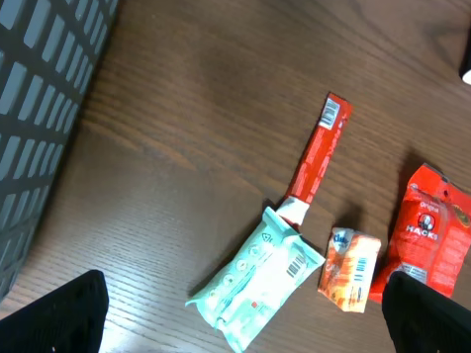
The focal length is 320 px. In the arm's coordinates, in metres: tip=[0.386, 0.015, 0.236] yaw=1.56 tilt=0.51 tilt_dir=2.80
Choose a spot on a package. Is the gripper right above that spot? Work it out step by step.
Package: pixel (434, 228)
Going straight down, the gripper lands at: (198, 213)
Error right in the picture ~ 0.241 m
Error up in the picture ~ -0.014 m
Picture right, in the arm's axes = (cos(yaw), sin(yaw)) = (cos(1.56), sin(1.56)) = (0.011, 1.000)
Picture up, in the arm's axes = (-sin(yaw), cos(yaw)) = (-1.000, 0.011)
Move = error right * picture right + error up * picture up = 0.241 * (0.011, 1.000) + (-0.014) * (-1.000, 0.011) = (0.017, 0.241) m
Target = tip + move = (0.386, 0.015) + (0.017, 0.241) = (0.403, 0.256) m
Distance to move = sqrt(0.017**2 + 0.241**2) = 0.242 m
Lined up (within 0.02 m)? 0.242 >= 0.02, so no
